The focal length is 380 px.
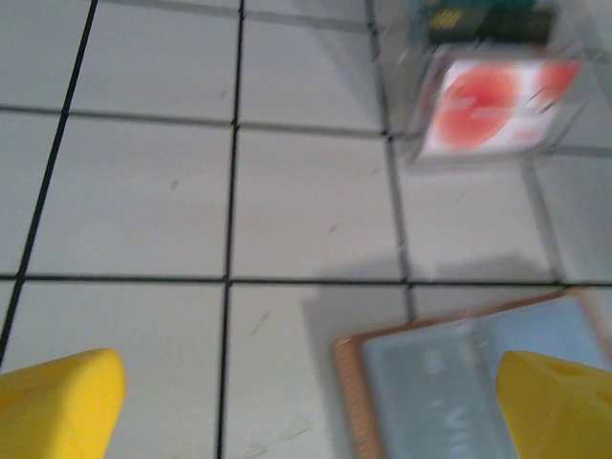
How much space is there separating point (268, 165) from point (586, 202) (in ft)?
0.709

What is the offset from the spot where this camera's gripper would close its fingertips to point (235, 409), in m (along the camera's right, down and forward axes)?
(-0.033, 0.049, 0.081)

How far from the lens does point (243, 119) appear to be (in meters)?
0.238

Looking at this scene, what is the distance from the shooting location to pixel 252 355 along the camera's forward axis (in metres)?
0.185

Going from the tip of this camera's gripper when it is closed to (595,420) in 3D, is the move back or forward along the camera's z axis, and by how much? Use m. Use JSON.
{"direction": "back", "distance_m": 0.029}

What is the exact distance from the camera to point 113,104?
228 millimetres

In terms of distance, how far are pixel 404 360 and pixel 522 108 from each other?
0.176m

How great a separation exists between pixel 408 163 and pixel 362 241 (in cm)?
6.6

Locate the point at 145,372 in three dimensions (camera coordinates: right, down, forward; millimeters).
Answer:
(-74, 66, 175)

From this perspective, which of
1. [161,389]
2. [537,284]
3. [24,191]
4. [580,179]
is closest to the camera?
[161,389]

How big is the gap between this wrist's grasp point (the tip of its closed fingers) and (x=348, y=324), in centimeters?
10.8

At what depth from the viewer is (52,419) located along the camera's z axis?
0.069 metres

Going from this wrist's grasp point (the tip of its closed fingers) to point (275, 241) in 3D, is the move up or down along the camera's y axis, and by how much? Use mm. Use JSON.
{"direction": "up", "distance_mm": 29}

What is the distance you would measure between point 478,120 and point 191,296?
0.202m

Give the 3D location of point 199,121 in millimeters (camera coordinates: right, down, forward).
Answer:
(-65, -68, 233)

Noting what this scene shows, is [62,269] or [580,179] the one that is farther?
[580,179]

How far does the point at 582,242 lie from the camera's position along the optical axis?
241 millimetres

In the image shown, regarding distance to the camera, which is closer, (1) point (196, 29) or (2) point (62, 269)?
(2) point (62, 269)

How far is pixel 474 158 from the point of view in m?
0.254

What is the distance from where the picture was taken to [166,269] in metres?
0.195

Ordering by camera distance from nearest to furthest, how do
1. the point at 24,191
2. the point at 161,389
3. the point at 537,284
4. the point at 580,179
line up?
the point at 161,389 < the point at 24,191 < the point at 537,284 < the point at 580,179

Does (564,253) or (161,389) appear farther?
(564,253)

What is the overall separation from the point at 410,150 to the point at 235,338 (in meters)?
0.160

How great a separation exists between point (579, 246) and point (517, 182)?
0.055 m

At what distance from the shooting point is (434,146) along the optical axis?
0.799 ft

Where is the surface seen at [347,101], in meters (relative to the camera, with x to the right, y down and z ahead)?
(0.030, -0.088, 0.257)

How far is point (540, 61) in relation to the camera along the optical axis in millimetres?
219
